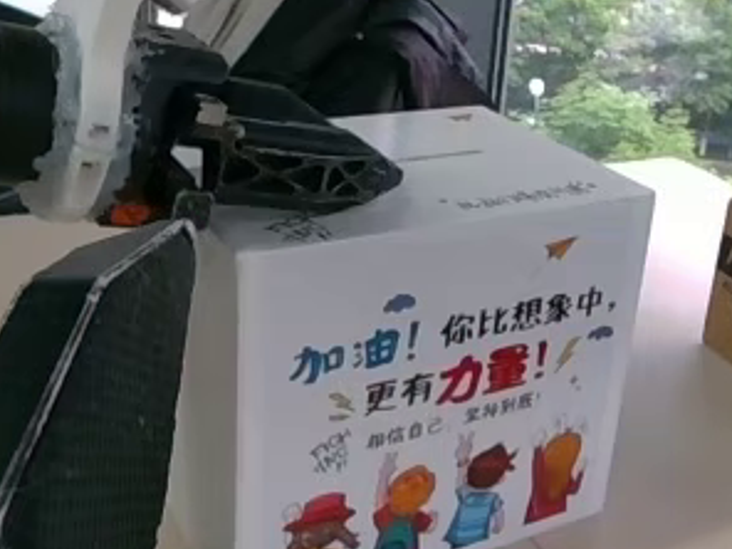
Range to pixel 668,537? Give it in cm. about 43.1 centimeters
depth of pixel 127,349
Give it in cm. about 8.2 centimeters
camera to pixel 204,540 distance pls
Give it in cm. about 38.3 centimeters
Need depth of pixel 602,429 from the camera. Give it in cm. about 41.9 centimeters
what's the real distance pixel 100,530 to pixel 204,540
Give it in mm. about 321 millimeters
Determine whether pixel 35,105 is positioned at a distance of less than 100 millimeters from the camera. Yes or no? no
